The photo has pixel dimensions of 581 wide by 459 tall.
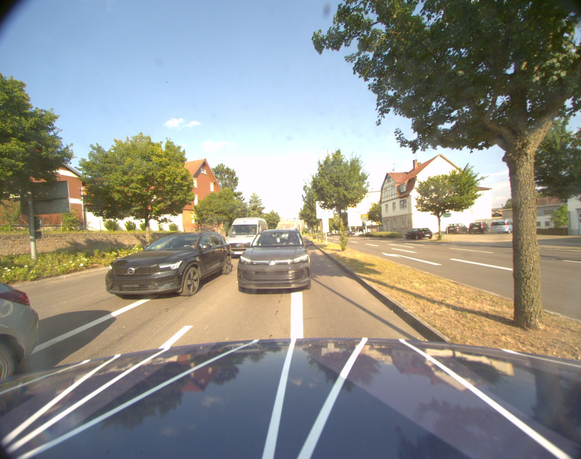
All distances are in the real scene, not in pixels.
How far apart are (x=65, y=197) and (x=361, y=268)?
13.1 metres

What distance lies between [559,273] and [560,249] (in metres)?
9.00

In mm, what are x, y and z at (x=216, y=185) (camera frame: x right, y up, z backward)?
(-13890, 8224, -40217)

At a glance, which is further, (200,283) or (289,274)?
(200,283)

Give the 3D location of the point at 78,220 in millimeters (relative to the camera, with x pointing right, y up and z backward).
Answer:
(-19375, 800, -19683)

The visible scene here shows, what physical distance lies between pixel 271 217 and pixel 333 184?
37.6 m

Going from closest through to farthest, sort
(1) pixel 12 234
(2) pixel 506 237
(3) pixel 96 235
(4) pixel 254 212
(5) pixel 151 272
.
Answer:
(5) pixel 151 272
(1) pixel 12 234
(3) pixel 96 235
(2) pixel 506 237
(4) pixel 254 212

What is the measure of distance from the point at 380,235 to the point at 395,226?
4.55 metres

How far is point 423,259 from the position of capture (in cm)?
1039

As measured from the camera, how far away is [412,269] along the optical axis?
8166mm

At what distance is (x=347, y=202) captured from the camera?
11.8 m

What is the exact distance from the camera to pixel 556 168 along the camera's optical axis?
440 inches

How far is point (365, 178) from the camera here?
42.8 feet

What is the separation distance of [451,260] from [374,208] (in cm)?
4571

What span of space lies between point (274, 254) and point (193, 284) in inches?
86.0

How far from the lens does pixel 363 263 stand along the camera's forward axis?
9043 mm

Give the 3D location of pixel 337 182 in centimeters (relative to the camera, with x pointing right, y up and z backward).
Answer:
(266, 258, -1165)

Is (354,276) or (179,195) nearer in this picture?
(354,276)

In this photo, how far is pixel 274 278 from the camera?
15.1 feet

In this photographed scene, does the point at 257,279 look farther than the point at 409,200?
No

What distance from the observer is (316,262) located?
436 inches

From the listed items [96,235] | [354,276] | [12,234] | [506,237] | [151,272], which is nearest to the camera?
[151,272]

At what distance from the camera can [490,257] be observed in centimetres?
1041
